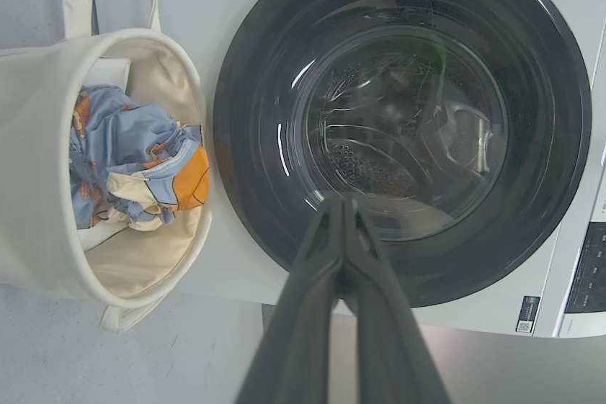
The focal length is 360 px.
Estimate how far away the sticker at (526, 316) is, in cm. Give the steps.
True span ≈ 6.3 cm
Endpoints: (523, 332), (532, 296)
Span in pixels = √((532 − 523)² + (332 − 296)²) = 37 px
Depth = focal length × true span ÷ span in pixels = 360 × 6.3 ÷ 37 = 61.3 cm
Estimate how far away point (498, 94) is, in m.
0.476
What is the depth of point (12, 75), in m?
0.287
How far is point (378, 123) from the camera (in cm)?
53.7
